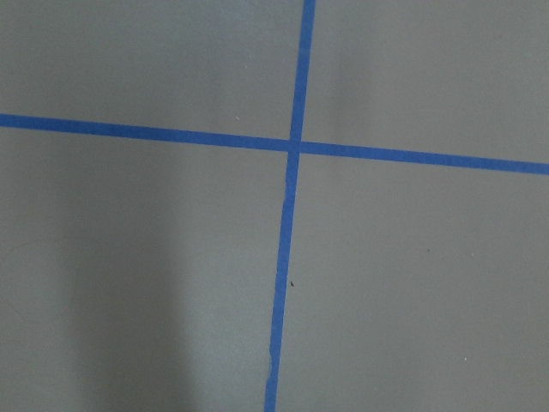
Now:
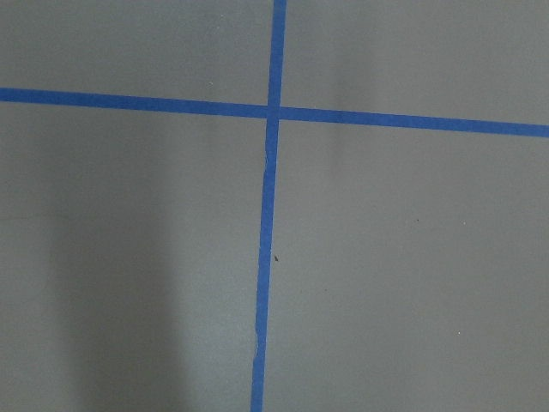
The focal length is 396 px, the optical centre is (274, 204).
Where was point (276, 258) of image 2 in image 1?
[292, 284]
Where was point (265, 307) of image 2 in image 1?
[279, 330]
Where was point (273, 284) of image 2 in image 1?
[288, 308]
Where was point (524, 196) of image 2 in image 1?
[528, 232]
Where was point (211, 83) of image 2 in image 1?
[237, 118]
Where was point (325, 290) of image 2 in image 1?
[337, 316]
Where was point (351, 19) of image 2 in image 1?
[370, 62]
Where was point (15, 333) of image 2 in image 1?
[40, 348]
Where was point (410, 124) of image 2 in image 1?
[422, 160]
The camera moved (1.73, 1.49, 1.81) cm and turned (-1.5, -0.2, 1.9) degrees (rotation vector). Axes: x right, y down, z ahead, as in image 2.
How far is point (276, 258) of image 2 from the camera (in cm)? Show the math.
Match in image 1: (292, 284)
Lens distortion: small
Corrected for the turn = (292, 284) rotated by (1.5, 0.2, -1.9) degrees = (296, 273)
Parallax in x = 296 − 276 = 20 px
Pixels from centre = 296 − 274 = 22 px
Depth = (focal length × move right − pixels from centre × move ahead) ÷ parallax = (396 × 1.73 − 22 × 1.81) ÷ 20 = (685.08 − 39.82) ÷ 20 = 645.26 ÷ 20 = 32.3 cm
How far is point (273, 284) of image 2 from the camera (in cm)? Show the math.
Match in image 1: (288, 308)
Lens distortion: small
Corrected for the turn = (288, 308) rotated by (1.5, 0.2, -1.9) degrees = (293, 296)
Parallax in x = 293 − 273 = 20 px
Pixels from centre = 293 − 274 = 19 px
Depth = (focal length × move right − pixels from centre × move ahead) ÷ parallax = (396 × 1.73 − 19 × 1.81) ÷ 20 = (685.08 − 34.39) ÷ 20 = 650.69 ÷ 20 = 32.5 cm
